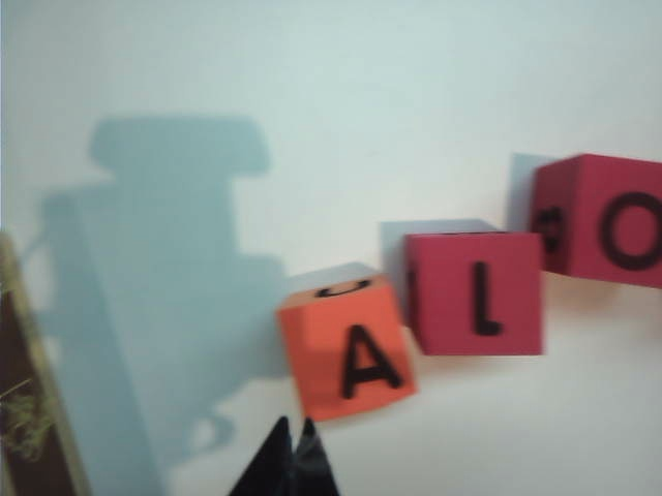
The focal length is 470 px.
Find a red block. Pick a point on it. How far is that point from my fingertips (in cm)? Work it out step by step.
Where the fingertips would meet: pixel (293, 437), depth ≈ 9.5 cm
Red block: pixel (474, 281), depth ≈ 19.3 cm
Forward = object depth - fingertip depth = 19.3 - 9.5 = 9.8 cm
Right of the fingertips ≈ 6.4 cm
Down from the fingertips ≈ -2.5 cm
Distance = √(forward² + right² + down²) = √(9.8² + 6.4² + (-2.5)²) = 12.0 cm
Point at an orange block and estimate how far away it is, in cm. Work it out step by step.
Location: (341, 330)
Edge pixels: (290, 361), (403, 335)
Apparent size = √((403 - 290)² + (361 - 335)²) = 116 px
Physical size ≈ 4.9 cm
Distance = focal length · physical size / apparent size = 470 · 4.9 / 116 = 19.9 cm
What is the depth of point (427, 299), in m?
0.194
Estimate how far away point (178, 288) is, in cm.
25.0
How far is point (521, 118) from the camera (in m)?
0.236
